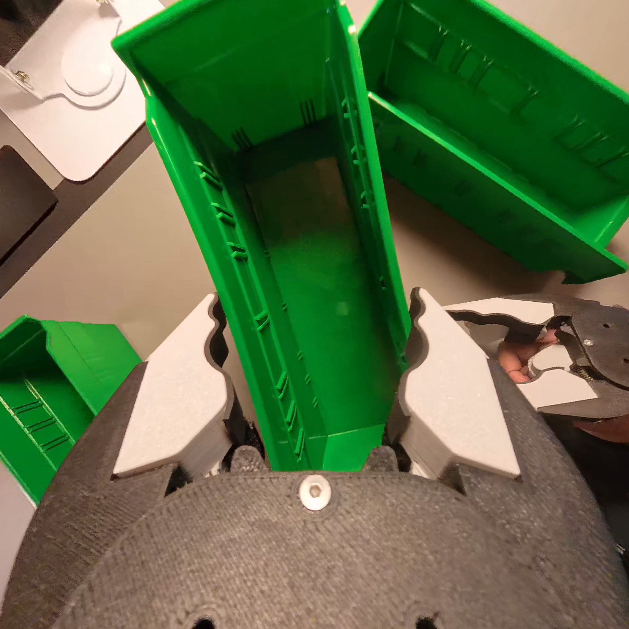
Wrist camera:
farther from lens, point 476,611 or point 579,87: point 579,87
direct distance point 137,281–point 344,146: 30cm
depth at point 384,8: 21cm
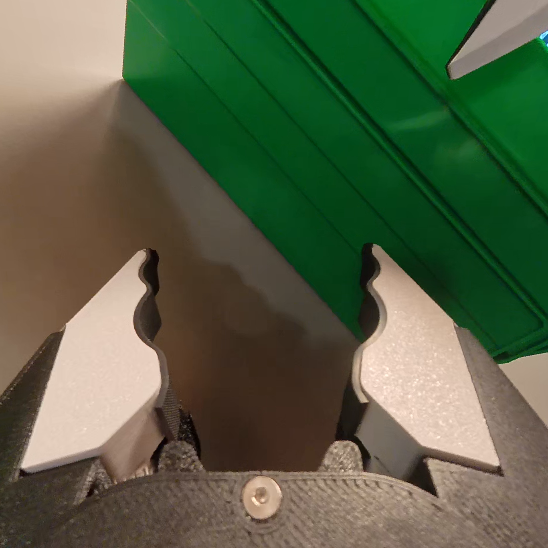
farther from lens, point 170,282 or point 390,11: point 170,282
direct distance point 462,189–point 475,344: 8cm
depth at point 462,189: 14cm
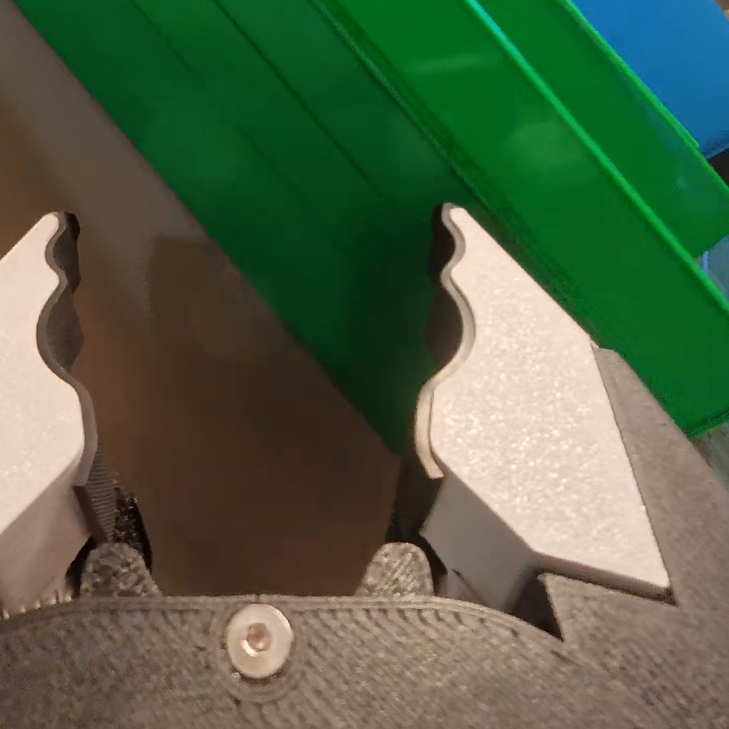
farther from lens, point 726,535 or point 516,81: point 516,81
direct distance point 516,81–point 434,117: 2cm
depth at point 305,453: 21cm
